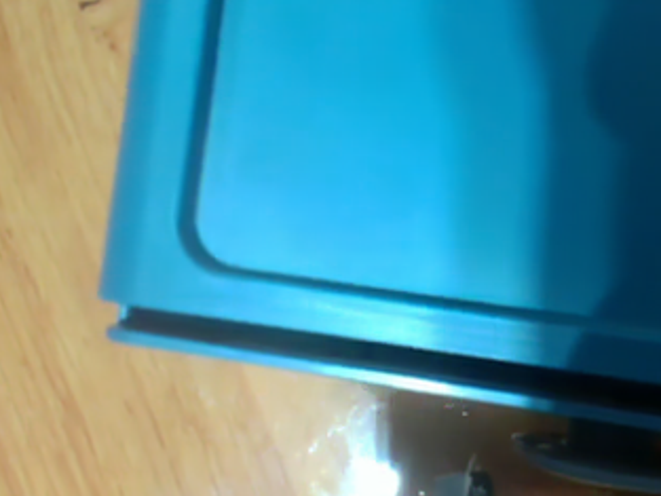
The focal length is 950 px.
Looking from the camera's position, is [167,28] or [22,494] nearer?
[167,28]

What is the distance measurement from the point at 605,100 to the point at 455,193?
3.2 cm

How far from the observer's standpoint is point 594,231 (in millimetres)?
164

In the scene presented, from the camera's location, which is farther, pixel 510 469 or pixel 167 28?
pixel 510 469

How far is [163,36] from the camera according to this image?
17.7 centimetres

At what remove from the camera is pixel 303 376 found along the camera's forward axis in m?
0.25

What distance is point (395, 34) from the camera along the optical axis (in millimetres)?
174

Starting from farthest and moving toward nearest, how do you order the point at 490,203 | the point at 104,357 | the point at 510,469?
the point at 104,357 → the point at 510,469 → the point at 490,203

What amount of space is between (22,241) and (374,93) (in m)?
0.13

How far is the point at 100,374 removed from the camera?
0.840 feet

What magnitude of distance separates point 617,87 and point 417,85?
1.42 inches

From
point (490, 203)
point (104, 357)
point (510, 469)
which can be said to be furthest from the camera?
point (104, 357)

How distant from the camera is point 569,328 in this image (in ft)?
0.53

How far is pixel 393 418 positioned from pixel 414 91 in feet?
0.33

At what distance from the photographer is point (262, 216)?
17.4 centimetres

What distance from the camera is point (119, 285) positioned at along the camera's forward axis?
0.17 meters

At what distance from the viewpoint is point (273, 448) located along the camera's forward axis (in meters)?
0.25

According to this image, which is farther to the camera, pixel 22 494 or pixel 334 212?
pixel 22 494

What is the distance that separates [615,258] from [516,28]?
0.148 ft

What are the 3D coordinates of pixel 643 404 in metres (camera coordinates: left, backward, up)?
(-0.056, -0.167, -0.028)

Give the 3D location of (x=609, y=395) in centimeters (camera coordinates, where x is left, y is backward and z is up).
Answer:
(-5.0, -16.8, -2.7)

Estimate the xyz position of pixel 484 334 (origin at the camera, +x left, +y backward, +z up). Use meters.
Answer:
(-0.027, -0.165, -0.015)

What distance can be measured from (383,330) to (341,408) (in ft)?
0.27
